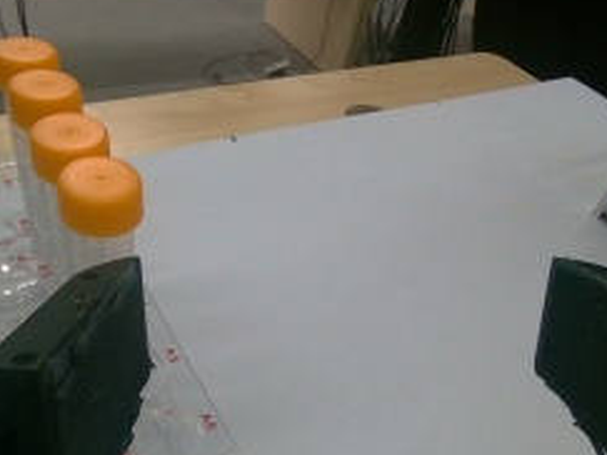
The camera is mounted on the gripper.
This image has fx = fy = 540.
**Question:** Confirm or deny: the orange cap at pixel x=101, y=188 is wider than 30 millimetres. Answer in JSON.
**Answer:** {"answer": false}

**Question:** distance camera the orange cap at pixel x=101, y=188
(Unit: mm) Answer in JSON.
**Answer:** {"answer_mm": 133}

